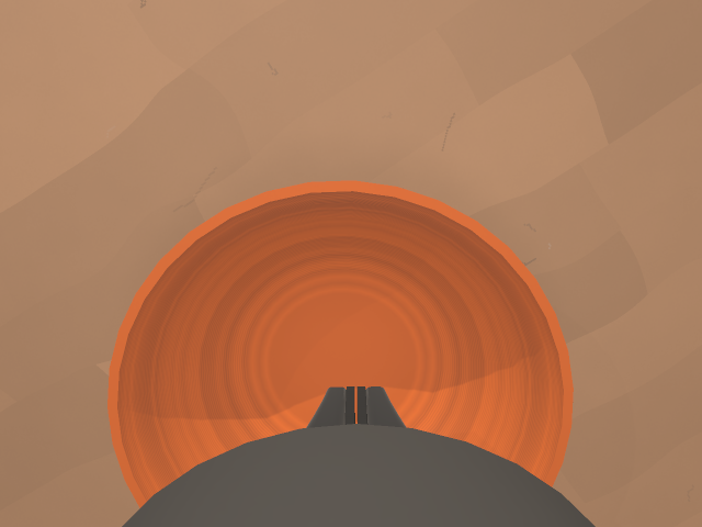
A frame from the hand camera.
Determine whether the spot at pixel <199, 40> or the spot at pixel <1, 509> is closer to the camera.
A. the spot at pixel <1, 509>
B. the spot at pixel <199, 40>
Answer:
B. the spot at pixel <199, 40>
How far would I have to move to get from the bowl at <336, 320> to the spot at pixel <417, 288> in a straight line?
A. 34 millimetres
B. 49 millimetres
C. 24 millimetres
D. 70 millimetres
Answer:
A. 34 millimetres
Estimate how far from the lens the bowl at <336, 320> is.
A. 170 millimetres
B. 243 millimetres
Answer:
A. 170 millimetres
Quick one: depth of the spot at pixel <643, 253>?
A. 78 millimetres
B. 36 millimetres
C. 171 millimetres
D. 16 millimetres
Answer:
C. 171 millimetres
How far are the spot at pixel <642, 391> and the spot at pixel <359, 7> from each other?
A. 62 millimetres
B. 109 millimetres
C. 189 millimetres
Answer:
C. 189 millimetres
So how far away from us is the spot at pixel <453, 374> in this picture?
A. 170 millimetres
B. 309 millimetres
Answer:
A. 170 millimetres
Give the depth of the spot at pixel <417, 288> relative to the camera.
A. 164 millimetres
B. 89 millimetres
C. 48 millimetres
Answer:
A. 164 millimetres
